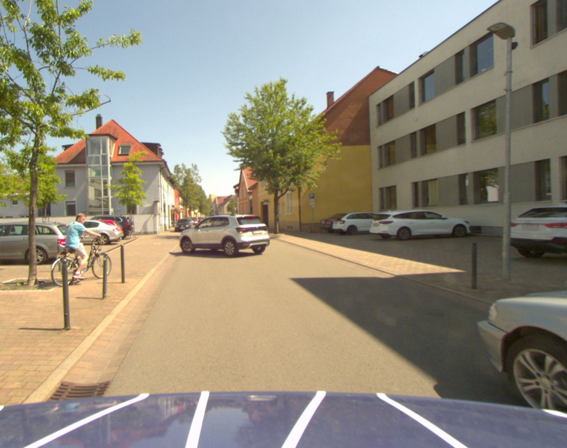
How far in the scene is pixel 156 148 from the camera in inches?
1423

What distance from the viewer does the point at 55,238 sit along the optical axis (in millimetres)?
10095

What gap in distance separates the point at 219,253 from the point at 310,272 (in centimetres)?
590

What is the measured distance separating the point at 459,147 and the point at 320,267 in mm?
14061

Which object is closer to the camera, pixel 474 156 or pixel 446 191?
pixel 474 156

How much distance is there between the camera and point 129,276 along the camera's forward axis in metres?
9.15

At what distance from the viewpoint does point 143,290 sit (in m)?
7.60

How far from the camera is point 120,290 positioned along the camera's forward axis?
24.2 feet

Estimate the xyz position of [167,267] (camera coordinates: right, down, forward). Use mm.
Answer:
(-3957, 1476, 11074)

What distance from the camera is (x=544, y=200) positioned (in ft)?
56.6

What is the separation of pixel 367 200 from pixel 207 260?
20480 mm

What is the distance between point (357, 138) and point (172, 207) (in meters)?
27.9

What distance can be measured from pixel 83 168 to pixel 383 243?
28468mm

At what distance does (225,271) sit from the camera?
32.6ft

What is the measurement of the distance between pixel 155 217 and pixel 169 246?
44.1 feet

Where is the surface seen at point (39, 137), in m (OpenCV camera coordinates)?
(-5.85, -2.08, 7.16)

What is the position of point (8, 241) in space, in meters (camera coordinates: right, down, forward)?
(-9.14, 0.59, 9.73)

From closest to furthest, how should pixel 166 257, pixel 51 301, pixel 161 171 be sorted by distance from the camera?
pixel 51 301, pixel 166 257, pixel 161 171

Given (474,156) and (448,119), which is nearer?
(474,156)

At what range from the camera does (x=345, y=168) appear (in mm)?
29946

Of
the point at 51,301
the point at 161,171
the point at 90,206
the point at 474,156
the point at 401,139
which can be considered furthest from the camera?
the point at 161,171

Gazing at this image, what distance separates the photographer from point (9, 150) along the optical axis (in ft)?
23.7

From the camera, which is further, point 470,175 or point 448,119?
point 448,119
